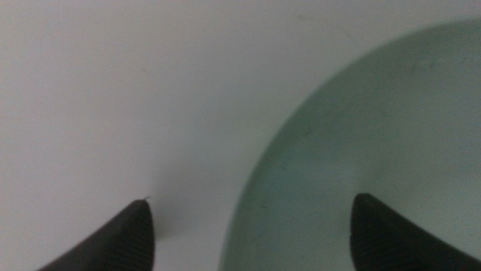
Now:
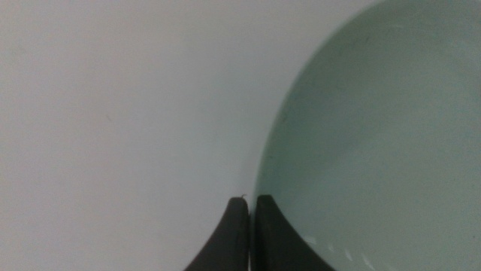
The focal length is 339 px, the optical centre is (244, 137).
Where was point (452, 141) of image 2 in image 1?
out of view
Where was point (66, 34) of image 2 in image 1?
out of view
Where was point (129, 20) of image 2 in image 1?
out of view
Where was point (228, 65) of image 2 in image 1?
out of view
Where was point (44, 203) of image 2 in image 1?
out of view
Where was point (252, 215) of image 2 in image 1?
on the gripper
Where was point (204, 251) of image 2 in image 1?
on the gripper
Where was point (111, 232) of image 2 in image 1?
out of view
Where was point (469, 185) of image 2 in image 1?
out of view
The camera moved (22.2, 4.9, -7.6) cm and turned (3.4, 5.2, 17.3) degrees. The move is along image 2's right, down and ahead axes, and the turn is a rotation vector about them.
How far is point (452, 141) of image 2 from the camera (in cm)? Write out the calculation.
Match in image 1: out of view, so can't triangulate
Depth ≈ 16.7 cm
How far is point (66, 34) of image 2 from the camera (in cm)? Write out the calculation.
Match in image 1: out of view, so can't triangulate
Depth ≈ 23.0 cm
